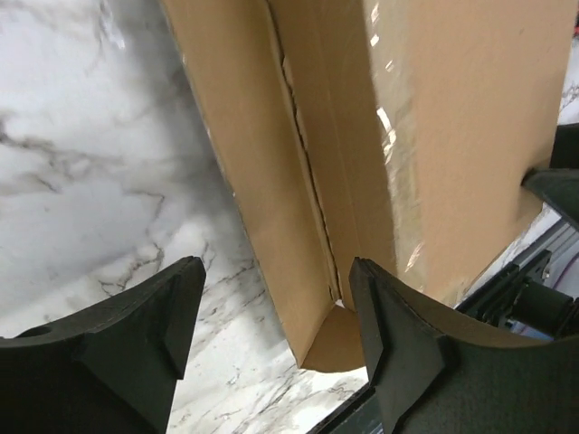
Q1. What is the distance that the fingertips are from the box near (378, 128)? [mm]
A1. 70 millimetres.

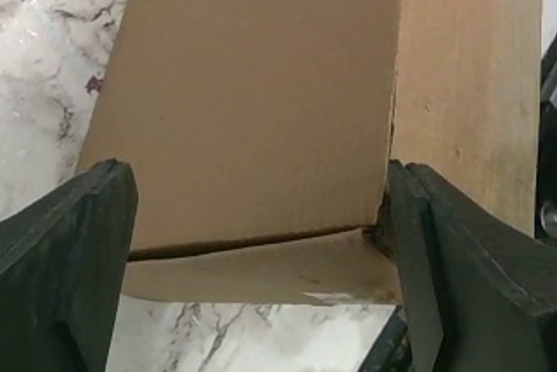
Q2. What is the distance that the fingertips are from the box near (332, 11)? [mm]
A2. 61 millimetres.

